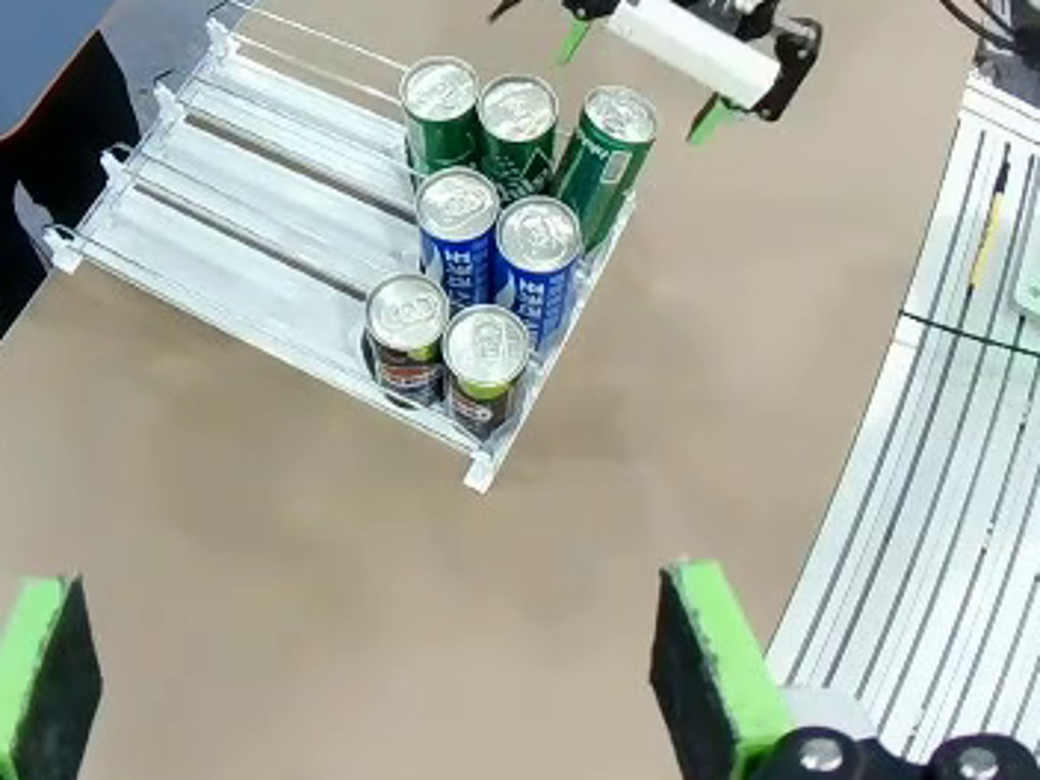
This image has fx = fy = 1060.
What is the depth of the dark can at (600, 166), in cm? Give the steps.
Real size ~ 4.8 cm
Opposite edges: (565, 153), (634, 179)
Size in the image = sqrt((634 - 565)**2 + (179 - 153)**2) = 74 px
Distance from the camera = focal length * real size / size in the image = 1060 * 4.8 / 74 = 68.8 cm
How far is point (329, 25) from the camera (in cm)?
89.4
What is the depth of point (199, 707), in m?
0.656
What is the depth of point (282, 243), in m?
0.800
